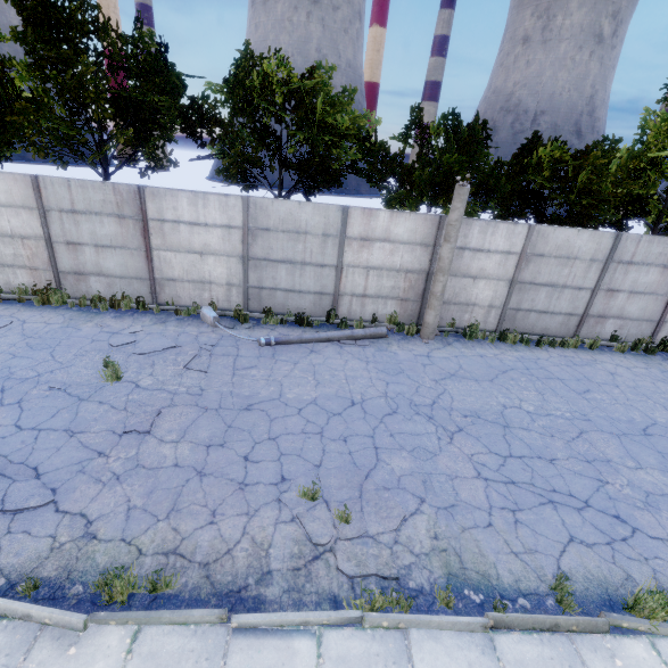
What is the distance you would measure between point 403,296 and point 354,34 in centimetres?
7512

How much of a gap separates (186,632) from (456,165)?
13941 mm

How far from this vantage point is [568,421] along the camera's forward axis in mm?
8521

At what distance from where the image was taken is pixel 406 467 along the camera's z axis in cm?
659

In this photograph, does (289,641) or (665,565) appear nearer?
(289,641)

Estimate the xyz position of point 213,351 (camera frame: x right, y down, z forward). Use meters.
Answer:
(-3.27, 0.47, 9.75)

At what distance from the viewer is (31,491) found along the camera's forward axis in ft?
17.1

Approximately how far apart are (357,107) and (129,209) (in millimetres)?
71782

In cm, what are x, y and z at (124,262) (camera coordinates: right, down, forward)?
(-672, -228, 1155)

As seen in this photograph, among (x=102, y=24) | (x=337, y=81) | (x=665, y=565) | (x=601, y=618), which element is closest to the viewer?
(x=601, y=618)

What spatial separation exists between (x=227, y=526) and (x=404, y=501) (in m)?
2.79

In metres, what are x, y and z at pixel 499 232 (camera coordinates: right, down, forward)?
(5.20, -3.18, 11.74)

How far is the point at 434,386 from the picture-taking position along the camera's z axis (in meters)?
9.31

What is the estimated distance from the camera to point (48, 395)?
23.9 ft

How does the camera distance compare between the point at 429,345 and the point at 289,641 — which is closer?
the point at 289,641

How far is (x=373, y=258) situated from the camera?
11.9 m

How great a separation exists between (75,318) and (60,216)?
3.13 meters

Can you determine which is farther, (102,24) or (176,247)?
(102,24)

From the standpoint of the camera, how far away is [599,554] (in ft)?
17.7

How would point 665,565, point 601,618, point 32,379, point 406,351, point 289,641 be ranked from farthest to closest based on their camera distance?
point 406,351, point 32,379, point 665,565, point 601,618, point 289,641

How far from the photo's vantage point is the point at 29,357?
847 centimetres

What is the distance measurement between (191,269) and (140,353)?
147 inches

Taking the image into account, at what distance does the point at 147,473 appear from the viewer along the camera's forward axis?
19.0ft
